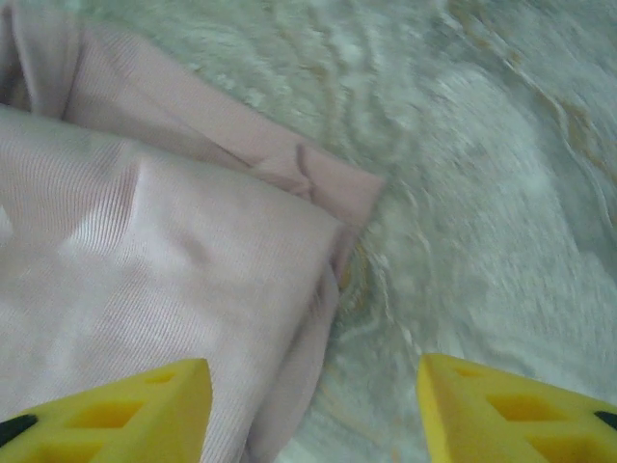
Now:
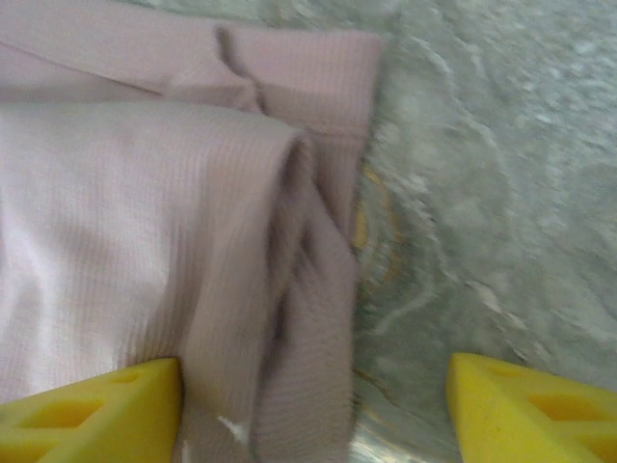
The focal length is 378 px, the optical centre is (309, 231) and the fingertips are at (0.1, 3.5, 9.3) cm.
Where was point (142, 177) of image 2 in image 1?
[248, 225]
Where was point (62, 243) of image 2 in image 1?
[182, 245]
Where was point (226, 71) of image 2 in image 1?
[297, 172]
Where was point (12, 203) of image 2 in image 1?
[156, 212]
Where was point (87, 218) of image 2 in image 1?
[204, 236]
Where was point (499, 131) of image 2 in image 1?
[433, 244]
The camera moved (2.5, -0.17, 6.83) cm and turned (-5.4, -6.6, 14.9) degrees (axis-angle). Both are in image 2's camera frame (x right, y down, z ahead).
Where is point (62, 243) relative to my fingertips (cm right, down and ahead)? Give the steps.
In image 1: (182, 245)
Lens distortion: small
Without the rotation = (182, 245) rotated by (5.4, 6.6, -14.9) degrees = (232, 235)
Shift in x = 232 - 62 = 170 px
Pixels from centre = 232 - 309 = -77 px
Depth = (focal length * move right - pixels from centre * move ahead) / shift = (378 * 2.5 - (-77) * 6.83) / 170 = (945 - (-525.91)) / 170 = 1470.91 / 170 = 8.7 cm
Right of the camera = (x - centre x) * depth / focal length = (62 - 309) * 8.7 / 378 = -5.7 cm
Down from the camera = (y - centre y) * depth / focal length = (243 - 231) * 8.7 / 378 = 0.3 cm
From the fingertips = (right, down, depth) - fingertips = (-5.7, 0.3, 8.7) - (0.1, 3.5, 9.3) = (-5.8, -3.2, -0.6) cm
Would the fingertips close on that exact spot? no
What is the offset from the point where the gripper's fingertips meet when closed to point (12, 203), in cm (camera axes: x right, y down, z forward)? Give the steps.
In image 1: (156, 212)
Lens distortion: small
Without the rotation = (156, 212) rotated by (5.4, 6.6, -14.9) degrees = (199, 211)
Shift in x = 199 - 12 = 187 px
Pixels from centre = 199 - 309 = -110 px
Depth = (focal length * move right - pixels from centre * move ahead) / shift = (378 * 2.5 - (-110) * 6.83) / 187 = (945 - (-751.3)) / 187 = 1696.3 / 187 = 9.1 cm
Right of the camera ≈ -7.3 cm
Down from the camera ≈ -0.7 cm
From the fingertips = (right, down, depth) - fingertips = (-7.3, -0.7, 9.1) - (0.1, 3.5, 9.3) = (-7.4, -4.2, -0.2) cm
Would the fingertips close on that exact spot? no
